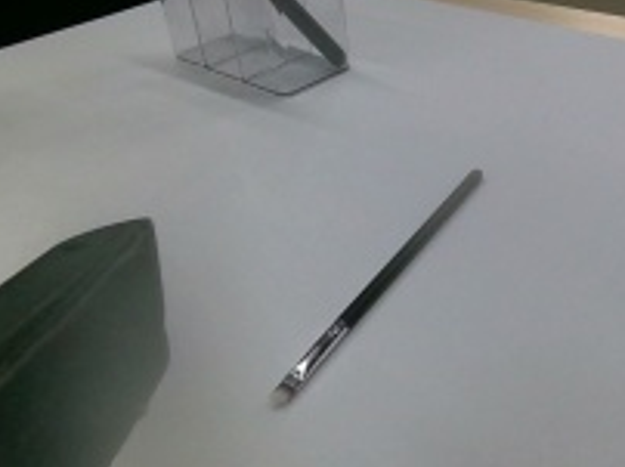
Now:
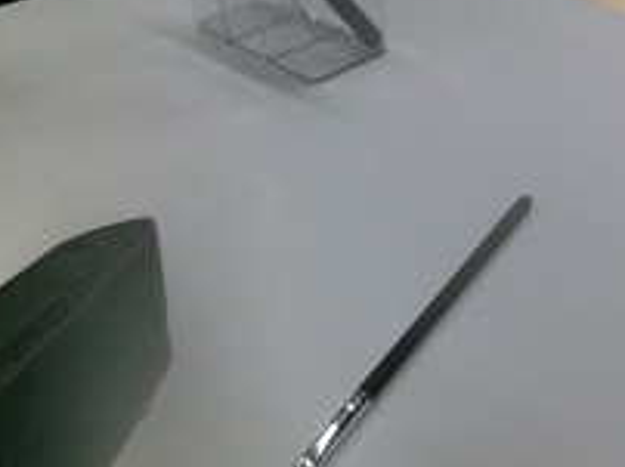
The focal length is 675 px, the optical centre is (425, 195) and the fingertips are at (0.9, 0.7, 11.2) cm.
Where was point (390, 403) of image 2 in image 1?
[365, 334]
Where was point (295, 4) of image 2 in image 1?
[267, 35]
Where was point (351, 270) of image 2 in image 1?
[325, 237]
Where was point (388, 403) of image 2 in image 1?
[363, 334]
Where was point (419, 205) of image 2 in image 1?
[383, 186]
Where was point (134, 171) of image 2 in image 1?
[124, 177]
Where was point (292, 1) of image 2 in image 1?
[264, 33]
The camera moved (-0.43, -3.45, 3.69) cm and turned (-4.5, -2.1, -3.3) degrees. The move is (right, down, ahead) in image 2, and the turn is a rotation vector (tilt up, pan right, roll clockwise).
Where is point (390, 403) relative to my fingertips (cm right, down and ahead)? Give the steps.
Match in image 1: (365, 334)
Lens distortion: small
With the camera's turn undone = (365, 334) rotated by (4.5, 2.1, 3.3) degrees = (384, 276)
Shift in y = 276 - 403 = -127 px
Pixels from centre = 276 - 195 = 81 px
Depth = (focal length · move down - pixels from centre · move ahead) / shift = (675 · (-3.45) - 81 · 3.69) / (-127) = (-2328.75 - 298.89) / (-127) = -2627.64 / (-127) = 20.7 cm
Right of the camera = (x - centre x) · depth / focal length = (390 - 425) · 20.7 / 675 = -1.1 cm
Down from the camera = (y - centre y) · depth / focal length = (403 - 195) · 20.7 / 675 = 6.4 cm
From the fingertips = (right, down, depth) - fingertips = (-1.1, 6.4, 20.7) - (0.9, 0.7, 11.2) = (-2.0, 5.7, 9.5) cm
Would the fingertips close on that exact spot? no
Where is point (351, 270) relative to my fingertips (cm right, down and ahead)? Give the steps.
Match in image 1: (325, 237)
Lens distortion: small
With the camera's turn undone = (325, 237) rotated by (4.5, 2.1, 3.3) degrees = (350, 179)
Shift in y = 179 - 270 = -91 px
Pixels from centre = 179 - 195 = -16 px
Depth = (focal length · move down - pixels from centre · move ahead) / shift = (675 · (-3.45) - (-16) · 3.69) / (-91) = (-2328.75 - (-59.04)) / (-91) = -2269.71 / (-91) = 24.9 cm
Right of the camera = (x - centre x) · depth / focal length = (351 - 425) · 24.9 / 675 = -2.7 cm
Down from the camera = (y - centre y) · depth / focal length = (270 - 195) · 24.9 / 675 = 2.8 cm
From the fingertips = (right, down, depth) - fingertips = (-2.7, 2.8, 24.9) - (0.9, 0.7, 11.2) = (-3.6, 2.1, 13.7) cm
Would the fingertips close on that exact spot? no
